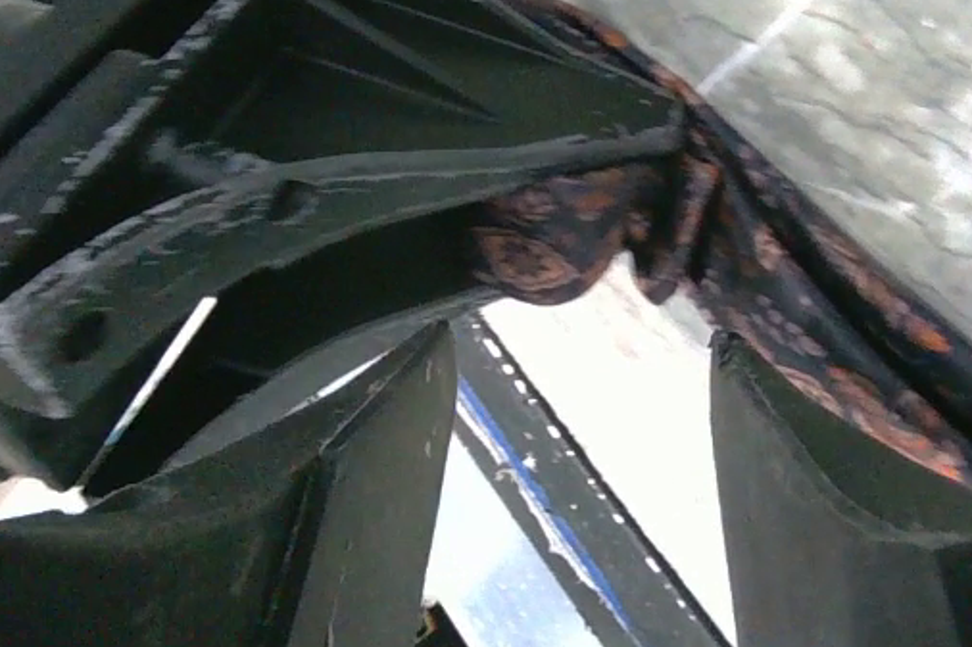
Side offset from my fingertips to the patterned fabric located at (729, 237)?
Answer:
3.0 cm to the right
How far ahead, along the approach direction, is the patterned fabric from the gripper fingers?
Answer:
3.1 cm
